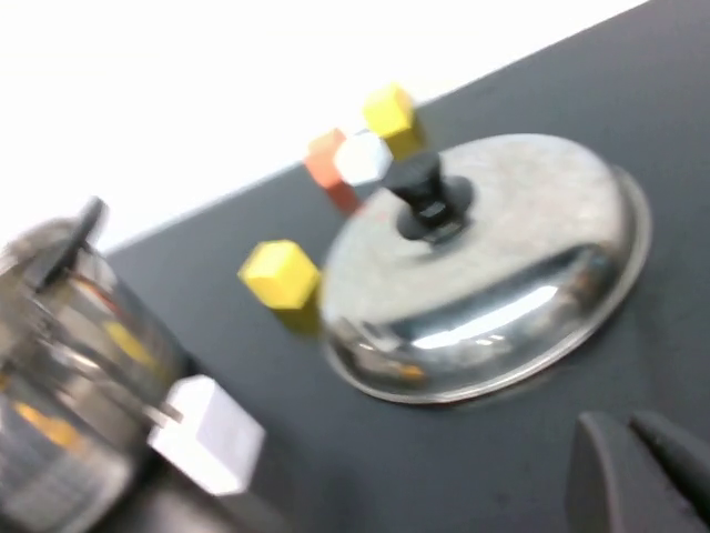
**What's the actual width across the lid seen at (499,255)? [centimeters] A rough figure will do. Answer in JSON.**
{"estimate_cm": 20}

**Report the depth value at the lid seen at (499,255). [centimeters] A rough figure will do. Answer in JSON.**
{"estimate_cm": 37}

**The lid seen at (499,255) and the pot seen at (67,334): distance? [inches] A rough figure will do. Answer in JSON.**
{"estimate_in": 10}

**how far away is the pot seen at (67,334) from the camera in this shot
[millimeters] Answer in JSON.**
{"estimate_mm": 414}

